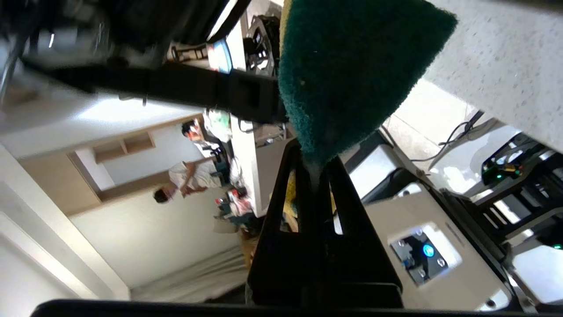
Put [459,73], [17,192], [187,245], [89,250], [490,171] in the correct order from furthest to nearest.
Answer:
[187,245] → [89,250] → [17,192] → [490,171] → [459,73]

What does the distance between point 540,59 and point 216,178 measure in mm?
2944

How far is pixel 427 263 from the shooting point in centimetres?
44.1

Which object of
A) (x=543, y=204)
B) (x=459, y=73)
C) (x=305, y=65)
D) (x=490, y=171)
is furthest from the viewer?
(x=490, y=171)

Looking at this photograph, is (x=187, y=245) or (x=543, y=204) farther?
(x=187, y=245)

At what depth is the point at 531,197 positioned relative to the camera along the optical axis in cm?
79.9

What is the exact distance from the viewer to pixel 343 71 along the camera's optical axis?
0.09 m

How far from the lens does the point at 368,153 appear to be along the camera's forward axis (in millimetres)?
501

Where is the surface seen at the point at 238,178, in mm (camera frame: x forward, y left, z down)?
(1807, 285, 116)

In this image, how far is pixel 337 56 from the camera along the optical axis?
0.09 meters

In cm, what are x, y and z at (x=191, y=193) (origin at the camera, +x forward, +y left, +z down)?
(345.5, 112.1, 41.6)

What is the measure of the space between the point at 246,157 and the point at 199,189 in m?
1.90

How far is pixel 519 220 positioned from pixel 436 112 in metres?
0.65

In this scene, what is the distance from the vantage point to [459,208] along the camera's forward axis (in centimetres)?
50.7

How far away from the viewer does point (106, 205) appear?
126.04 inches

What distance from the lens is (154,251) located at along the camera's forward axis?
382.5cm

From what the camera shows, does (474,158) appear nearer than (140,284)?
Yes

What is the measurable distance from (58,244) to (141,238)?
2.809 feet

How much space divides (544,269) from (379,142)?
0.84 m

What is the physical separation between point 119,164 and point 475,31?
15.802ft

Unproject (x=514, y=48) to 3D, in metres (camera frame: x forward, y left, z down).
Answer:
(0.250, -0.206, -0.099)

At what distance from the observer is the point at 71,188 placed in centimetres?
303.8

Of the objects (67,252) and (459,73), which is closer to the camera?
(459,73)
